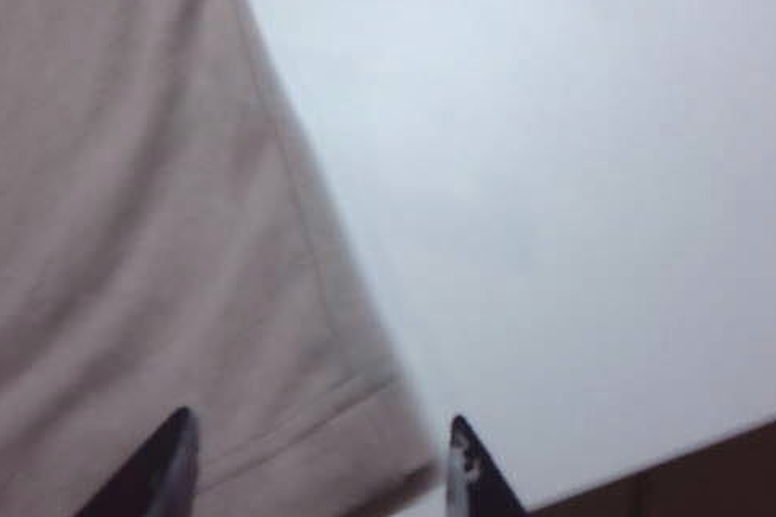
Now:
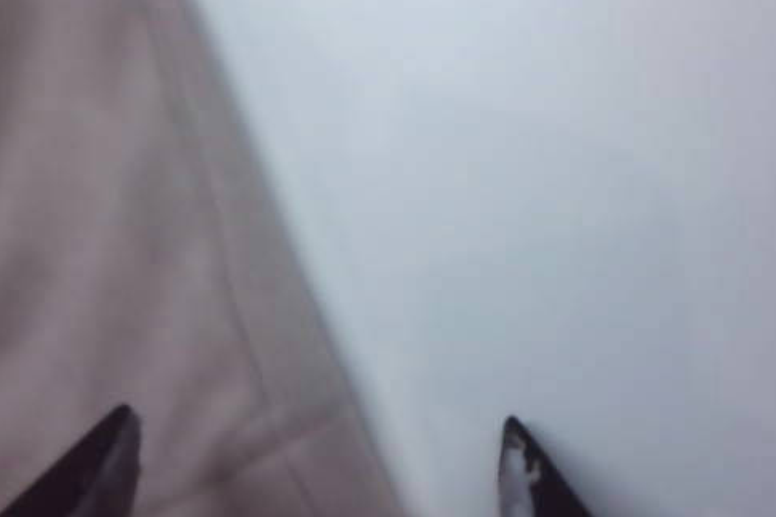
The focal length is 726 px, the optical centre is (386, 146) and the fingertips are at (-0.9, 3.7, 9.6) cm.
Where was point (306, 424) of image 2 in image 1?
[377, 386]
